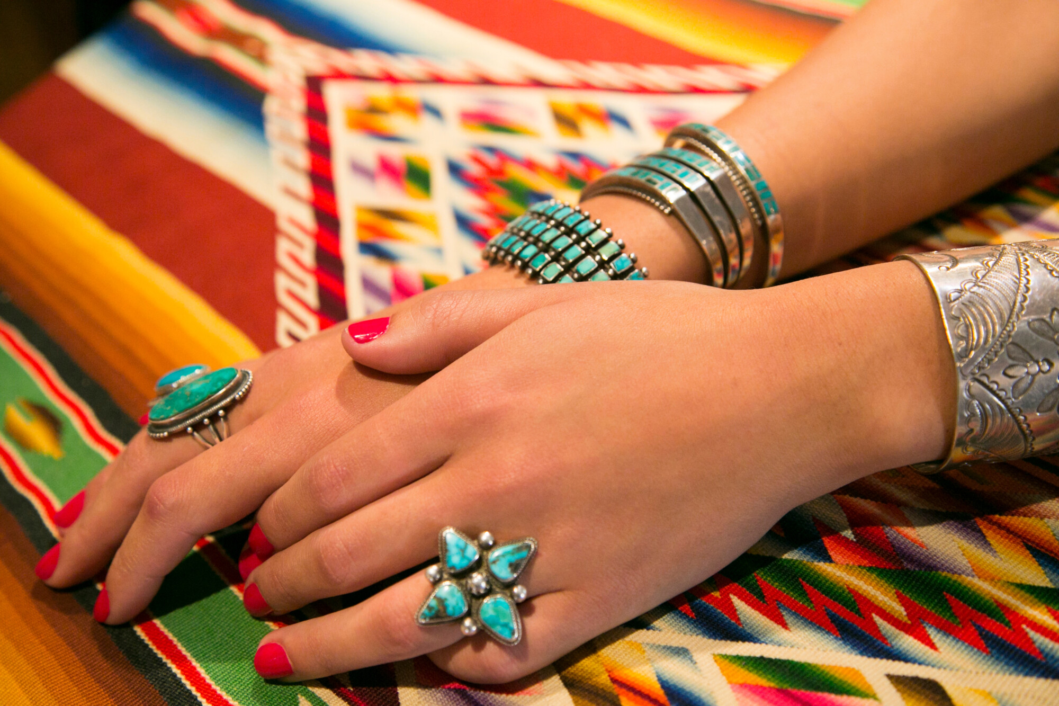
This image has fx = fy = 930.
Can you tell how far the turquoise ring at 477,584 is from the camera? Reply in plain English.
From where the picture was taken, the turquoise ring at 477,584 is about 22.9 centimetres away.

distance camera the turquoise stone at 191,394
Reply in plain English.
By my estimate, the turquoise stone at 191,394 is 28.1 centimetres from the camera.

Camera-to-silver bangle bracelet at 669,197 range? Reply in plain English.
The silver bangle bracelet at 669,197 is at a depth of 30.0 centimetres.

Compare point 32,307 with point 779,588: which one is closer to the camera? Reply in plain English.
Weighing point 32,307 against point 779,588 for camera distance, the nearer is point 779,588.

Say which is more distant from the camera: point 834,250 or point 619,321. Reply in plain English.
When point 834,250 and point 619,321 are compared by camera distance, the farther is point 834,250.

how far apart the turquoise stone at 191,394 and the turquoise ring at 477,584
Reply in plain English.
The turquoise stone at 191,394 and the turquoise ring at 477,584 are 11.2 centimetres apart.

